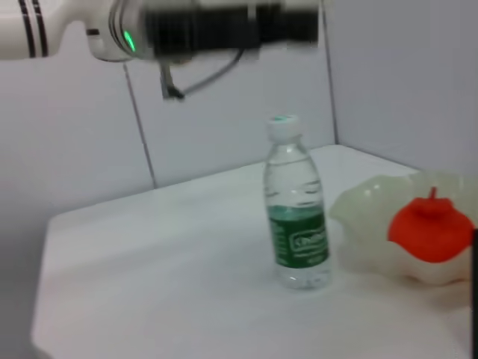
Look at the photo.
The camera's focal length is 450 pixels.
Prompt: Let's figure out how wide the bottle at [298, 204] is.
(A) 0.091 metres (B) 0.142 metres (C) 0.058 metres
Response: (C) 0.058 metres

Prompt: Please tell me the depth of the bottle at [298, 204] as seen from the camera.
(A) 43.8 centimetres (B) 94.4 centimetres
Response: (A) 43.8 centimetres

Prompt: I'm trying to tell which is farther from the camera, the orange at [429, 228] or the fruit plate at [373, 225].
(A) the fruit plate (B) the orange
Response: (A) the fruit plate

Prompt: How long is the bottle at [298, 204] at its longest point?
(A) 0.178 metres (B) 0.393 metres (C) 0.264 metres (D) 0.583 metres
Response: (A) 0.178 metres

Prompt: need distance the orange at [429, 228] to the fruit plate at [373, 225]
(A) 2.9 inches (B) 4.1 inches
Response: (B) 4.1 inches

